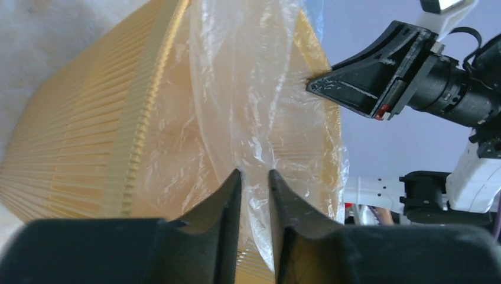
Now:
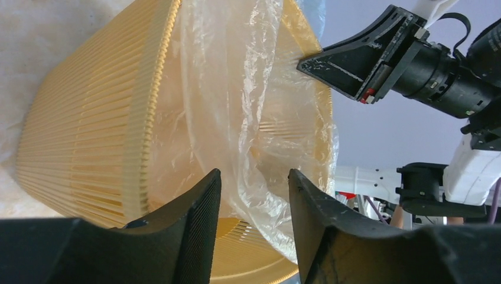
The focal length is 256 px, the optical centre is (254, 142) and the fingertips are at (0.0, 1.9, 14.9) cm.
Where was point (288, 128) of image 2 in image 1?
[294, 149]
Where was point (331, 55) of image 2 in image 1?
[342, 74]
